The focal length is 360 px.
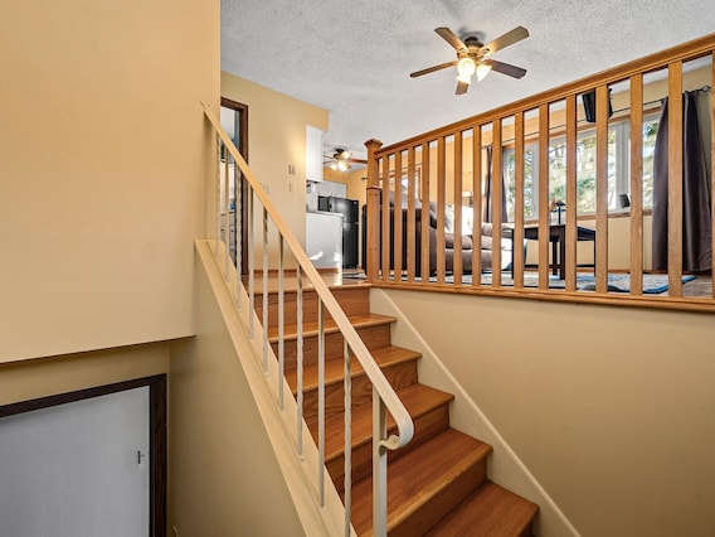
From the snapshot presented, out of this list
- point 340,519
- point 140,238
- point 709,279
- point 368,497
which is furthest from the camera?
point 709,279

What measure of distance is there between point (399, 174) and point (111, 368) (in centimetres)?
206

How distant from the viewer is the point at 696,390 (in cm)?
129

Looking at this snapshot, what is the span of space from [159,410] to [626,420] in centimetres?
239

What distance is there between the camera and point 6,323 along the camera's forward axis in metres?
1.43

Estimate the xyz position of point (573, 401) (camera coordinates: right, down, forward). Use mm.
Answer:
(962, 591, 1582)

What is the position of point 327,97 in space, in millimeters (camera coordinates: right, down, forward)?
(-368, -2131, 4486)

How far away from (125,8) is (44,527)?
3489 mm

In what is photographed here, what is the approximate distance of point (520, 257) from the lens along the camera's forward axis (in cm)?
179

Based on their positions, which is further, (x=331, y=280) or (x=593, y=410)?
(x=331, y=280)

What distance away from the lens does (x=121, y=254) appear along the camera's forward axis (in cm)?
167

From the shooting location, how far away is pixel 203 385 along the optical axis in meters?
1.80

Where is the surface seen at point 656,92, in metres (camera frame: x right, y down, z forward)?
(3.40, -2.00, 4.03)

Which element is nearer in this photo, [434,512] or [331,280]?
[434,512]

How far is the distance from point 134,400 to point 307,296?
1393 millimetres

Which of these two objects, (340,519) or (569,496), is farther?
(569,496)

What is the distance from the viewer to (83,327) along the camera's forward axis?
5.24ft

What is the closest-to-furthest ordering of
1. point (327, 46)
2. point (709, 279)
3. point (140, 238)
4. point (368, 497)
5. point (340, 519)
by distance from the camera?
point (340, 519) < point (368, 497) < point (140, 238) < point (709, 279) < point (327, 46)

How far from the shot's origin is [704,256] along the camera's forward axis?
11.3ft

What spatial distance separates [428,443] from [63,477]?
273cm

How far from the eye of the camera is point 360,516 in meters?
1.35

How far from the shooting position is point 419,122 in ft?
17.0

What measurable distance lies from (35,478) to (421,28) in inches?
182
